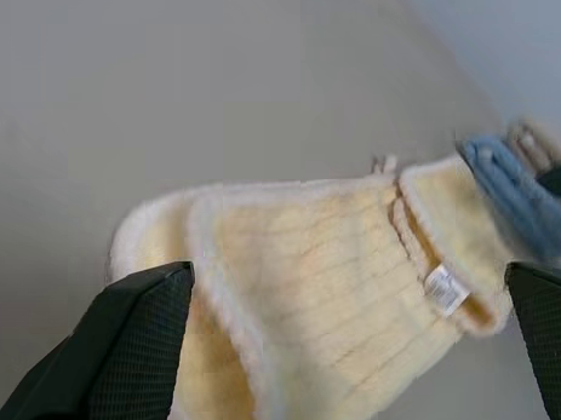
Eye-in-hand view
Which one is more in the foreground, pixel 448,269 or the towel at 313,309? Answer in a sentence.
Between pixel 448,269 and the towel at 313,309, the one that comes first in depth is the towel at 313,309.
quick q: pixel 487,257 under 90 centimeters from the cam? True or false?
true
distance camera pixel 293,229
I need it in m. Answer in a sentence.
Relative to the camera, pixel 293,229 sits at a depth of 0.235 meters.
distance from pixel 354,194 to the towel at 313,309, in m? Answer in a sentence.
The distance separating pixel 354,194 and the towel at 313,309 is roughly 0.109 meters.
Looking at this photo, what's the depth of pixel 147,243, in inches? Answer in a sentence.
In this image, the depth of pixel 147,243 is roughly 7.1 inches.
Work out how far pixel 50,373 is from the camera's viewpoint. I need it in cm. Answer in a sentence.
Pixel 50,373 has a depth from the camera of 6.2 centimeters.
